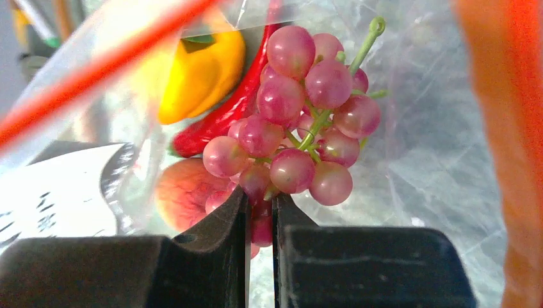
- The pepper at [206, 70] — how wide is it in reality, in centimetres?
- 4.4cm
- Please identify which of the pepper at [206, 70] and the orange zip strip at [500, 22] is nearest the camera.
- the orange zip strip
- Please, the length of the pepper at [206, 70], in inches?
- 3.3in
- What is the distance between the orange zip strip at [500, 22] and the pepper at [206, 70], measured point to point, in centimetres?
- 15.5cm
